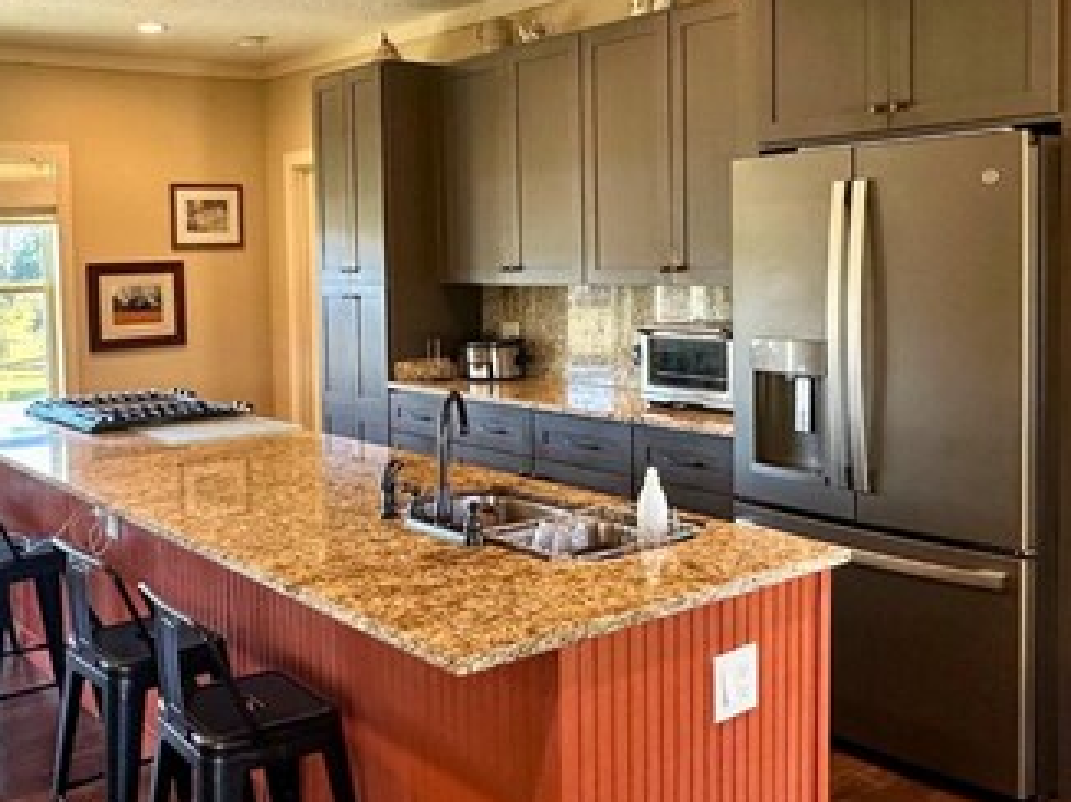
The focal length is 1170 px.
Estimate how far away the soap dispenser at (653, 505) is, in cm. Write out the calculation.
Edges: (653, 464), (653, 545)
Actual span: about 15.9 cm
Span in pixels = 545 - 464 = 81 px
Depth = focal length * actual span / span in pixels = 1170 * 15.9 / 81 = 229.7 cm
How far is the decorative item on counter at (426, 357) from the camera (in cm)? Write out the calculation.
Edges: (391, 359), (459, 360)
Actual span: about 31.8 cm
Span in pixels = sqrt((459 - 391)^2 + (360 - 359)^2) = 68 px
Depth = focal length * actual span / span in pixels = 1170 * 31.8 / 68 = 547.1 cm
